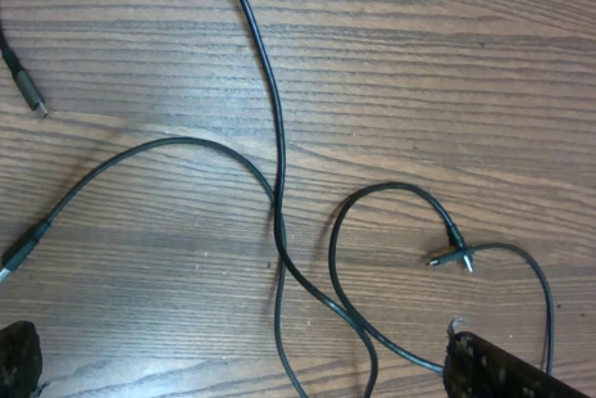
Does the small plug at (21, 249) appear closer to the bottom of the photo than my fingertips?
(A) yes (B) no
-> (B) no
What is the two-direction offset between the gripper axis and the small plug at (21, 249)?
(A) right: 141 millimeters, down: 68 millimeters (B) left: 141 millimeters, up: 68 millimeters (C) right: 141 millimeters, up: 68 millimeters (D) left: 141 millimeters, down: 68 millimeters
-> (D) left: 141 millimeters, down: 68 millimeters
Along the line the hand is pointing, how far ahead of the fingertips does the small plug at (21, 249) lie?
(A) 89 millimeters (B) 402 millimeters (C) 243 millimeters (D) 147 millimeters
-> (D) 147 millimeters
